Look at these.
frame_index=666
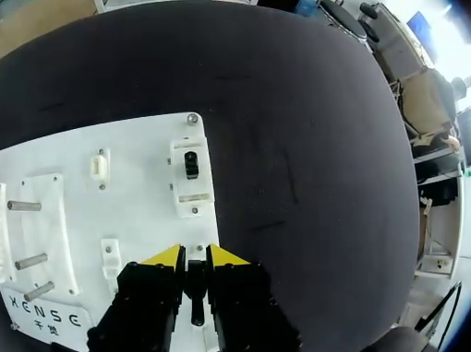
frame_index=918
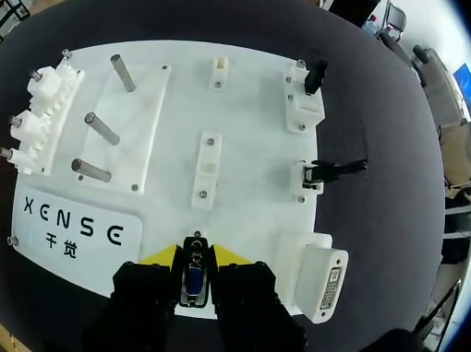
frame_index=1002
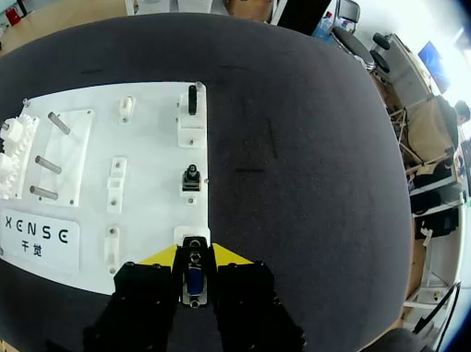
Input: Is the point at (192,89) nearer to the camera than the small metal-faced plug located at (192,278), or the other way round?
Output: The small metal-faced plug located at (192,278)
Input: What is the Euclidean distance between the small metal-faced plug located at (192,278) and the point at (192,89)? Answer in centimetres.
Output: 15.2 cm
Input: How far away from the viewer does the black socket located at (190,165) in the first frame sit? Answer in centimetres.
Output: 12.0 cm
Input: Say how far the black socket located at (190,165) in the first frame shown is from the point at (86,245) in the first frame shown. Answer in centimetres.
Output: 12.1 cm
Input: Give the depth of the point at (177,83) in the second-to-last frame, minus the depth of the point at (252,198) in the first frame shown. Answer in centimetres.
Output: -2.7 cm
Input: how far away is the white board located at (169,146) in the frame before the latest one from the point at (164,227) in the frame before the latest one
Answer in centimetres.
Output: 6.3 cm
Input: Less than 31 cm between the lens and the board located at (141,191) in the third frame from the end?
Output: Yes
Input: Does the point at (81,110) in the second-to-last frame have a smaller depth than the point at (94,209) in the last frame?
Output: Yes
